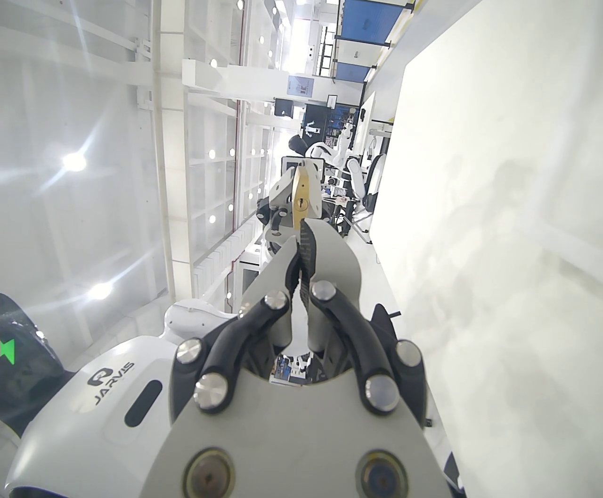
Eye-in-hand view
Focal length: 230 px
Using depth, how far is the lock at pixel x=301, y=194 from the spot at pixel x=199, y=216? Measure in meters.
4.99 m
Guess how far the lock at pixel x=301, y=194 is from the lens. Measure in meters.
0.19 m
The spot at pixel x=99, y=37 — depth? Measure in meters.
2.38 m
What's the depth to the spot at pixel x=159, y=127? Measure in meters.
3.35 m
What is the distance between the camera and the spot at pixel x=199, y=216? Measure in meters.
4.68 m
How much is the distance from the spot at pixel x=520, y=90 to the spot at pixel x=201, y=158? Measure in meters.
4.96 m
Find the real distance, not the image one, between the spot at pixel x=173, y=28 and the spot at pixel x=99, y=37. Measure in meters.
1.03 m
